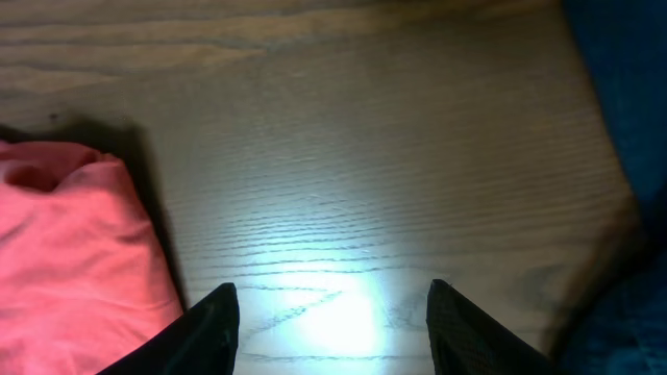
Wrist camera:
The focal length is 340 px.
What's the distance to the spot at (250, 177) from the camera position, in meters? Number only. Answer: 0.245
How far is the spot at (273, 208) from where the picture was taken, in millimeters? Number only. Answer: 250
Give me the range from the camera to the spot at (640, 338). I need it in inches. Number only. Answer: 8.1
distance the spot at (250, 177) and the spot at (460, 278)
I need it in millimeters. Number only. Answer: 174
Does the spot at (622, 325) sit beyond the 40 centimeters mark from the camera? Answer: No
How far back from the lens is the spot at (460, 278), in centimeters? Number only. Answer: 25.5
